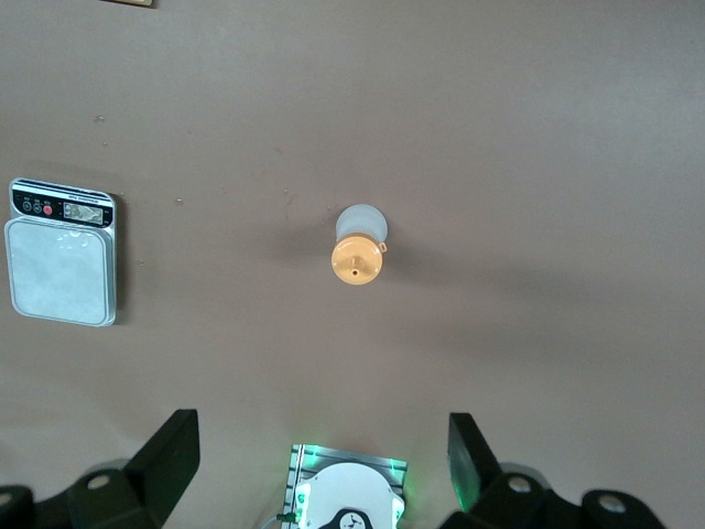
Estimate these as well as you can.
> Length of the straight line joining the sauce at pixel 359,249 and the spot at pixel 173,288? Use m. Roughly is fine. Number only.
0.34
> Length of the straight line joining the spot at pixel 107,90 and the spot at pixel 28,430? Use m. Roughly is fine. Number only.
0.59
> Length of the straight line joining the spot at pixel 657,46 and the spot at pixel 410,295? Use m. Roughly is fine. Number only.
0.43
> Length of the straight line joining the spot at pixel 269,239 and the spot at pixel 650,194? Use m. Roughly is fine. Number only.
0.52
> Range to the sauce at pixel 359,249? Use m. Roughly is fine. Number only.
0.44
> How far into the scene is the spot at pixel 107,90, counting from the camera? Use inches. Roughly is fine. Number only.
22
